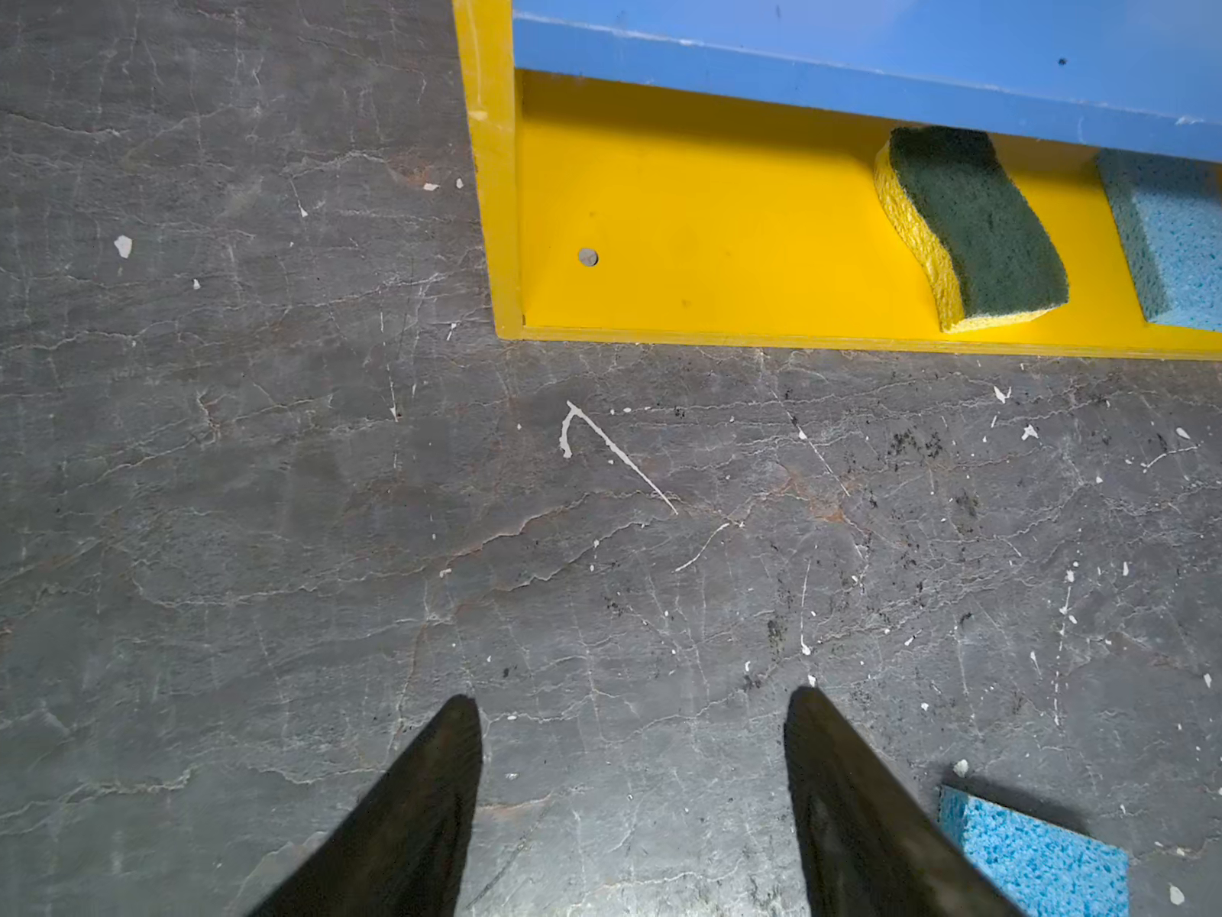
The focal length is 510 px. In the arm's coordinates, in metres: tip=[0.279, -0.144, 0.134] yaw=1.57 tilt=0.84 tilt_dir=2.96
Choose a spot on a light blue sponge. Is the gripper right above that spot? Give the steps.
Light blue sponge: at (1181, 247)
Where the gripper would land: (576, 680)
Offset right in the picture ≈ 0.355 m
Offset up in the picture ≈ 0.224 m
Picture right, in the arm's axes = (cos(yaw), sin(yaw)) = (cos(1.57), sin(1.57)) = (0.001, 1.000)
Picture up, in the arm's axes = (-sin(yaw), cos(yaw)) = (-1.000, 0.001)
Move = offset right * picture right + offset up * picture up = 0.355 * (0.001, 1.000) + 0.224 * (-1.000, 0.001) = (-0.224, 0.355) m
New position = tip + move = (0.279, -0.144) + (-0.224, 0.355) = (0.055, 0.211) m
Length of the move = sqrt((-0.224)^2 + 0.355^2) = 0.420 m
Lined up (within 0.02 m)? 0.420 >= 0.02, so no
